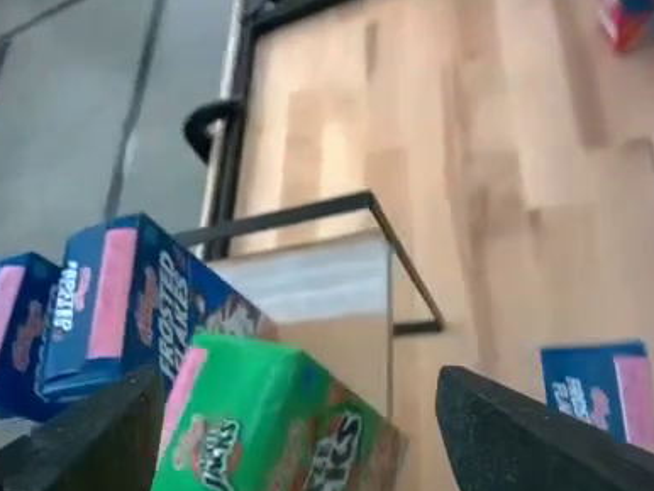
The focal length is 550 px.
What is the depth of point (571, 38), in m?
0.466
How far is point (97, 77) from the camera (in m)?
2.614
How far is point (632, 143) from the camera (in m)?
0.403
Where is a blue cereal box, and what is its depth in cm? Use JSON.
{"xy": [139, 295], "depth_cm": 21.0}
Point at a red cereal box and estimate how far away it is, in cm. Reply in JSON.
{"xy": [648, 9], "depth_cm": 40.1}
